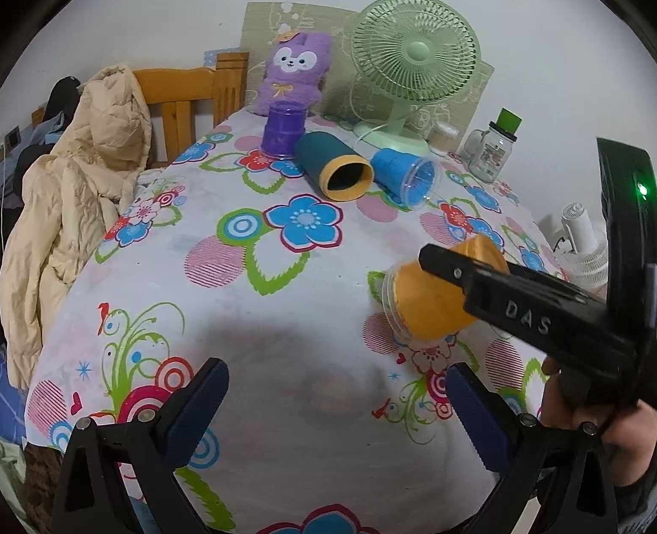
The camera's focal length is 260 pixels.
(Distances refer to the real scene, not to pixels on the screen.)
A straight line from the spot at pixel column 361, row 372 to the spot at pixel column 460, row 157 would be 63.6 cm long.
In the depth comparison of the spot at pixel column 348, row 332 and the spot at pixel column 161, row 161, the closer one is the spot at pixel column 348, row 332.
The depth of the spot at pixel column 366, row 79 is 36.8 cm.
